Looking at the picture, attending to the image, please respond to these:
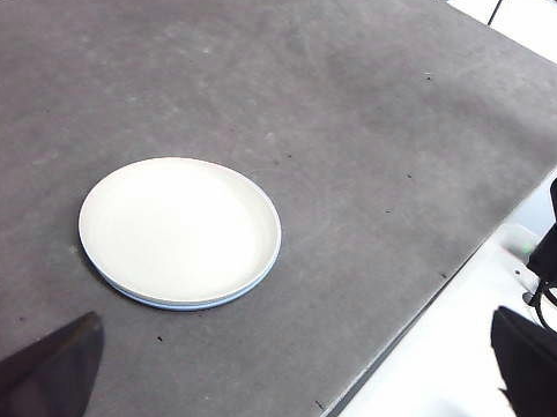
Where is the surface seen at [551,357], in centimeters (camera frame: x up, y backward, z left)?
(-2.7, -9.4, -5.0)

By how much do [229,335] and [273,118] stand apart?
34.4cm

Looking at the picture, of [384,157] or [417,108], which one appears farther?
[417,108]

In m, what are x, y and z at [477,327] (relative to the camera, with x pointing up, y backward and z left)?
(-0.129, -0.565, -0.216)

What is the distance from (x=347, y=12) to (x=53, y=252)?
0.710 m

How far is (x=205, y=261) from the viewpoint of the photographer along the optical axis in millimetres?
558

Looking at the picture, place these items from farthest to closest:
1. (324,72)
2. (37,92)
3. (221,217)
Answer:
(324,72)
(37,92)
(221,217)

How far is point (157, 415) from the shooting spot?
45.3 cm

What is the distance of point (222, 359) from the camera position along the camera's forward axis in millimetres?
494

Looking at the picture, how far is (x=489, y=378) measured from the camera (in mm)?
528

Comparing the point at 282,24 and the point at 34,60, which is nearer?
the point at 34,60

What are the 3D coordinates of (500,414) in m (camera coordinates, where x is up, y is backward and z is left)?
(-0.199, -0.504, -0.215)

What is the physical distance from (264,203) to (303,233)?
0.058 meters

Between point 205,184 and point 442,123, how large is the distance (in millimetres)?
399

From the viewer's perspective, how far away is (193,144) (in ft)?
2.231

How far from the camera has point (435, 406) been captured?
500mm

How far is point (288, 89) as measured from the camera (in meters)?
0.794

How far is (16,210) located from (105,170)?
10.5 centimetres

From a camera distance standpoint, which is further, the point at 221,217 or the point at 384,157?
the point at 384,157

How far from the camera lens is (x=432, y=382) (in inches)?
20.29

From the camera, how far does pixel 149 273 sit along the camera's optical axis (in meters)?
0.538

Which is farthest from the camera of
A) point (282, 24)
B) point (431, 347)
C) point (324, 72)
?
point (282, 24)

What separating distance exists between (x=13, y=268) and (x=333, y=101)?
489 mm
